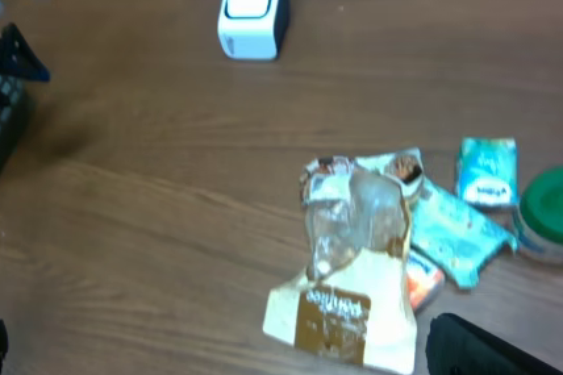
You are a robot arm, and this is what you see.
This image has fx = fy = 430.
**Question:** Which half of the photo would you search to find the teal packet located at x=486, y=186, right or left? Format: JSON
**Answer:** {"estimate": "right"}

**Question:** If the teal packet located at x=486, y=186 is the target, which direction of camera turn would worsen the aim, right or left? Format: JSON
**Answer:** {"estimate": "left"}

